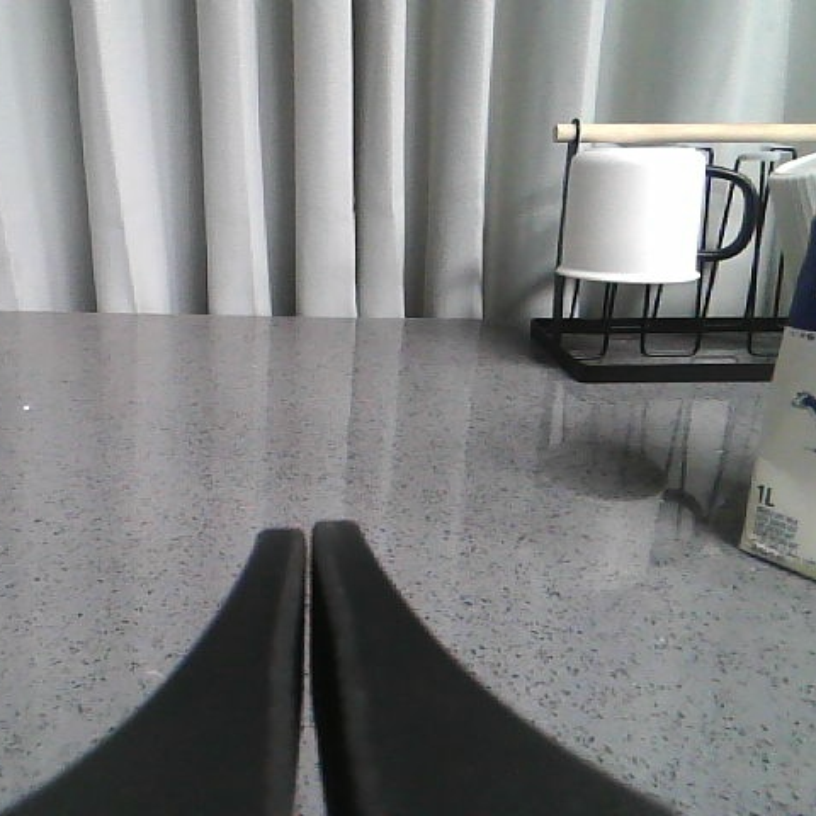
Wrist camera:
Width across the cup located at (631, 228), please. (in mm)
I'd put it at 89 mm.
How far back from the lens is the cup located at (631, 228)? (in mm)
558 mm.
